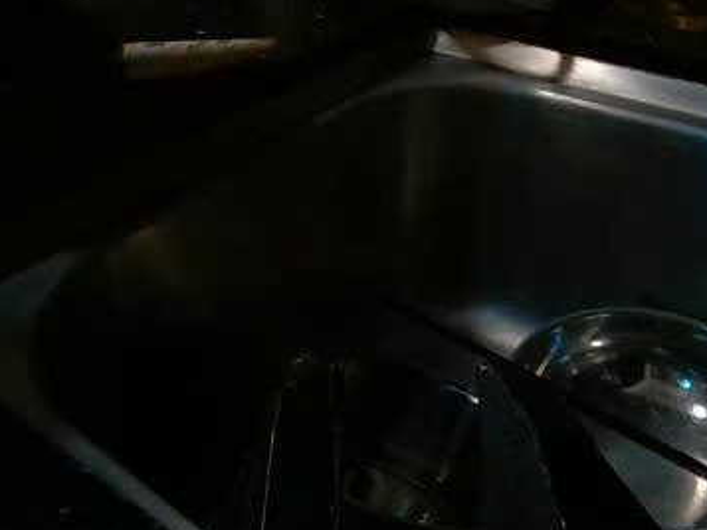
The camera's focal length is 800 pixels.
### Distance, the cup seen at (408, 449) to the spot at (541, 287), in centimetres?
~17.0 centimetres

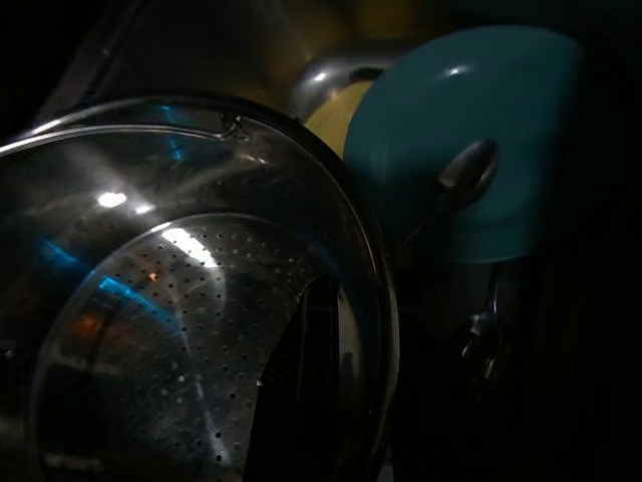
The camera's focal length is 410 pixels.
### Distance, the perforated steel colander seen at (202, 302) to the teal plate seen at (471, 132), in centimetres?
~28.0 centimetres

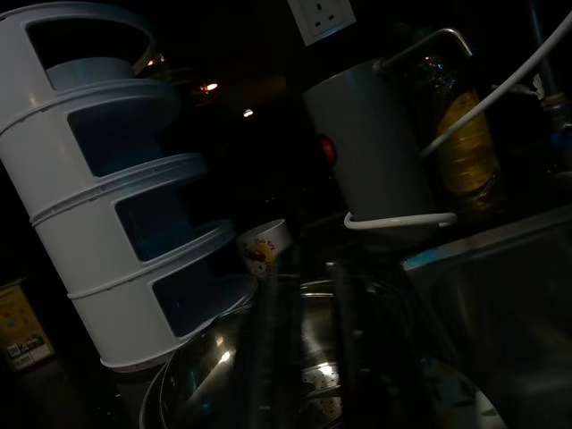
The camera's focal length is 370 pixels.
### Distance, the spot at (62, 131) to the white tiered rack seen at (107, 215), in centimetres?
~10.0 centimetres

